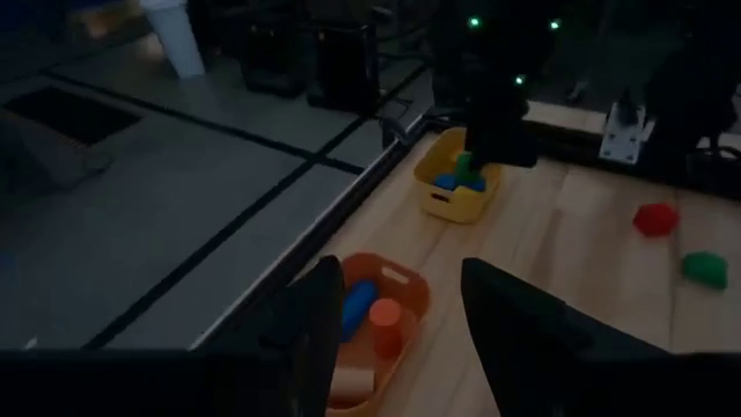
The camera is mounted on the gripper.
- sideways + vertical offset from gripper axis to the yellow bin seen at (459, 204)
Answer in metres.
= 0.100 to the right and 0.101 down
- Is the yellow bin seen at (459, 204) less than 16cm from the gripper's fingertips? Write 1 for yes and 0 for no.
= 0
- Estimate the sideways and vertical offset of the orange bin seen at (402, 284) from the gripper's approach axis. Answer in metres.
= 0.020 to the right and 0.153 down
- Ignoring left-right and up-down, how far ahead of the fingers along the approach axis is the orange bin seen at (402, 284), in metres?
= 0.253
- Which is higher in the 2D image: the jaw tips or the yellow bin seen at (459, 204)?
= the yellow bin seen at (459, 204)
